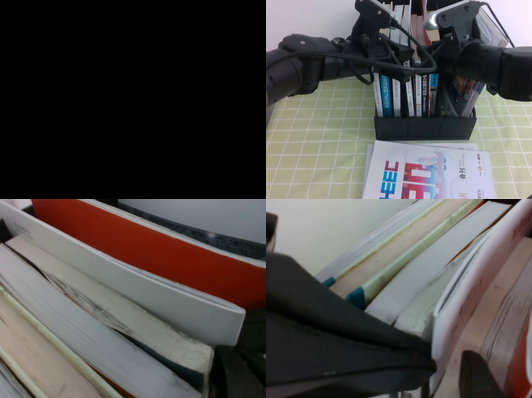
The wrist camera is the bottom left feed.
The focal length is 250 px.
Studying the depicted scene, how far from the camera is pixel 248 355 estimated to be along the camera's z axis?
3.98 inches

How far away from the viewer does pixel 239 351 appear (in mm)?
105

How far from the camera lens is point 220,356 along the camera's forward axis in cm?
10.1

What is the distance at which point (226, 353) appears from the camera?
0.10 m

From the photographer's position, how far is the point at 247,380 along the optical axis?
0.272 ft

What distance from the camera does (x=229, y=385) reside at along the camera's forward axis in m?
0.08
